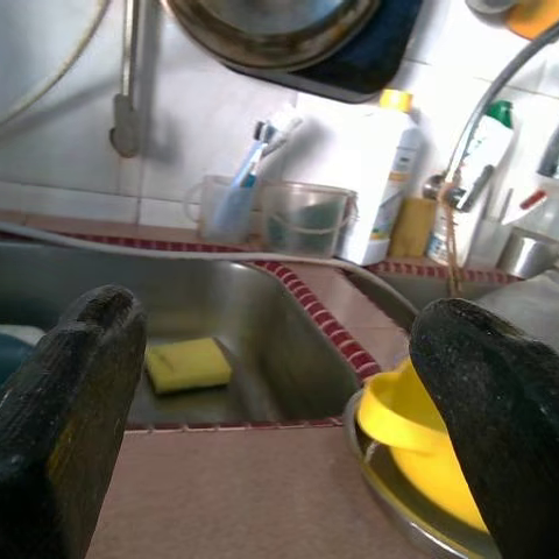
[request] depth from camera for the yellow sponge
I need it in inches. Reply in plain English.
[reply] The distance between the camera and the yellow sponge comes out to 22.7 inches.
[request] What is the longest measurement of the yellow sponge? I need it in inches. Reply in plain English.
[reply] The true length of the yellow sponge, not its pixel size, is 3.8 inches.
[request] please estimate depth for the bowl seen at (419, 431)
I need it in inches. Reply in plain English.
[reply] The depth of the bowl seen at (419, 431) is 8.4 inches.
